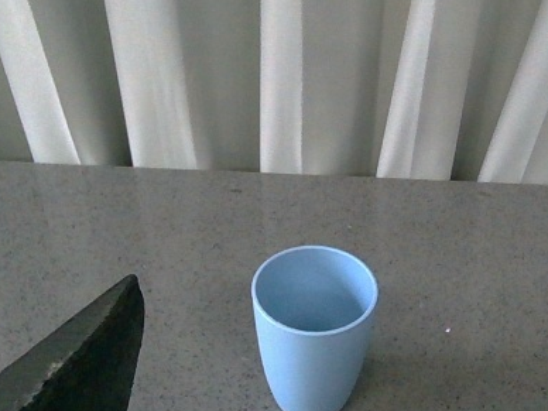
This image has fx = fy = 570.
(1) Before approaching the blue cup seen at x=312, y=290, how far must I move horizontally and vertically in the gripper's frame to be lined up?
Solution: Left: 13 mm, down: 198 mm.
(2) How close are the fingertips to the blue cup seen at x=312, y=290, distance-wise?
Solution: 301 mm.
